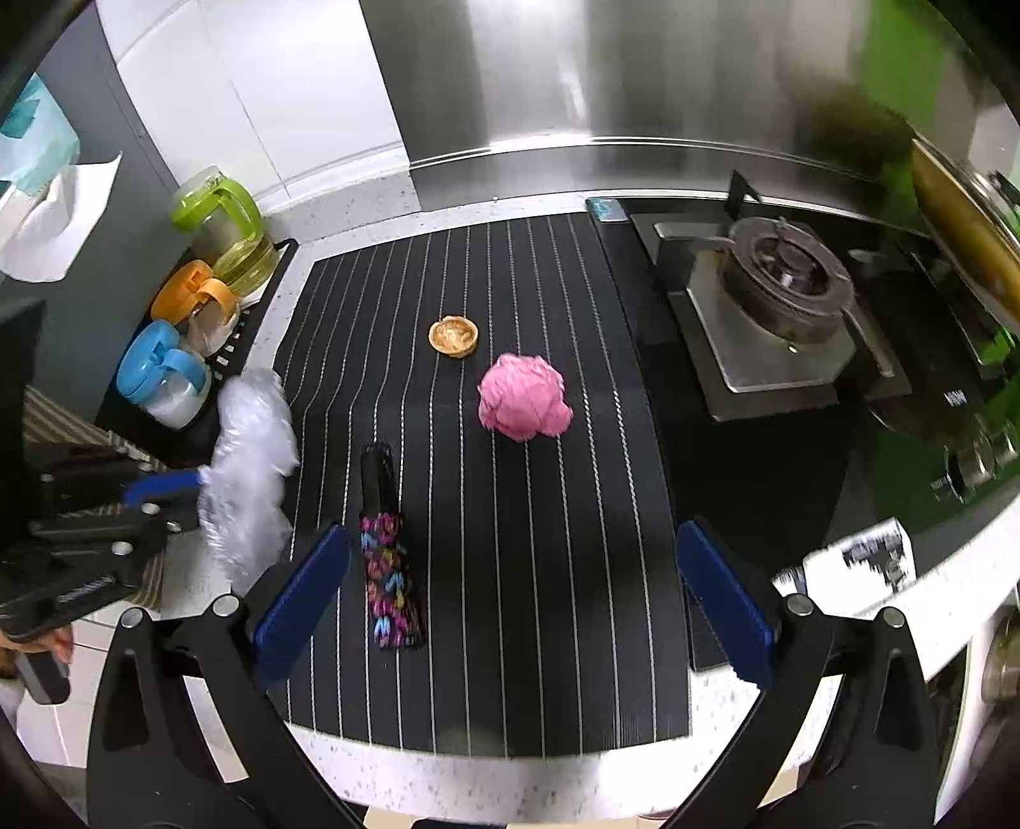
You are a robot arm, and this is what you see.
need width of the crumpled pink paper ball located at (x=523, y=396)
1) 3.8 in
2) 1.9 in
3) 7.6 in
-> 2) 1.9 in
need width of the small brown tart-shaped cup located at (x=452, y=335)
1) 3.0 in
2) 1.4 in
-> 2) 1.4 in
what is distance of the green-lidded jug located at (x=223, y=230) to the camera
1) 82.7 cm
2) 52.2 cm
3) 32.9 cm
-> 3) 32.9 cm
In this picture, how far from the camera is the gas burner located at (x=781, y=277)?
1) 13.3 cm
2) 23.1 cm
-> 2) 23.1 cm
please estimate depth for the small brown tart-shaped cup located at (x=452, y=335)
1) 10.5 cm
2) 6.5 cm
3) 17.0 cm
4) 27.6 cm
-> 4) 27.6 cm
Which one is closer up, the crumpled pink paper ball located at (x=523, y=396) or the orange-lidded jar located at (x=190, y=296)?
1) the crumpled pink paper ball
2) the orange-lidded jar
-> 1) the crumpled pink paper ball
